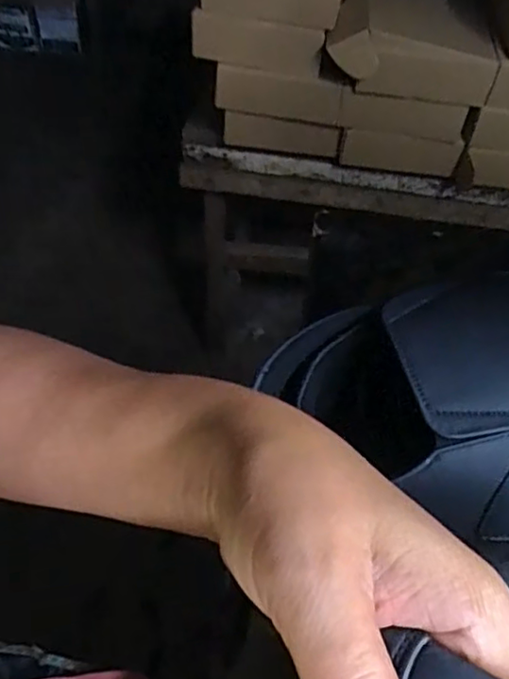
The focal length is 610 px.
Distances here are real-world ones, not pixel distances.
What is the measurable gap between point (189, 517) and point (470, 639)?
103mm

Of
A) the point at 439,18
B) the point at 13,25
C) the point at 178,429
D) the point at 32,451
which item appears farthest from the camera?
the point at 13,25

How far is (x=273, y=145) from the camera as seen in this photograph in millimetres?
1049

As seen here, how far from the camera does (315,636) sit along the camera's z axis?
0.142 m

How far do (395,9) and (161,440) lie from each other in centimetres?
93.6

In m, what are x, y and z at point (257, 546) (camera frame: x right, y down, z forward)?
(0.001, 0.053, 0.159)

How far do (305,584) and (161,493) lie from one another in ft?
0.291

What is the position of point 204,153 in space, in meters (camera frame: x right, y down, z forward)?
(-0.087, -0.329, 1.079)

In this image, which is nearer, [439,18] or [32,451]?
[32,451]

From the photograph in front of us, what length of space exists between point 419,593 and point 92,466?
0.436 feet

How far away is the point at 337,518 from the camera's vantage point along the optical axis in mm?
160

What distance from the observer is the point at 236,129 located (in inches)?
40.79

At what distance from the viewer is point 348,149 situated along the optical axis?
40.08 inches

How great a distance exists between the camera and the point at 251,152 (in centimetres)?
107.0

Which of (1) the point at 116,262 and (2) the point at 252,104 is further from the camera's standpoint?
(1) the point at 116,262

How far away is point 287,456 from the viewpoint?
6.97 inches

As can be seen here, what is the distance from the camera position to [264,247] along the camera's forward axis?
128.2 cm

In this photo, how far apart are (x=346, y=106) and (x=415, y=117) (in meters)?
0.113

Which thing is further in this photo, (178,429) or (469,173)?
(469,173)

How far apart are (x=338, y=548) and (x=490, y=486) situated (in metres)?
0.188

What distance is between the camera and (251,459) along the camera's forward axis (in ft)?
0.583

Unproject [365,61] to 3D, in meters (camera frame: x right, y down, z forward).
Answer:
(0.164, -0.407, 0.882)

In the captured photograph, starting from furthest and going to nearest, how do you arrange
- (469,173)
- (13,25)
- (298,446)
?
(13,25), (469,173), (298,446)
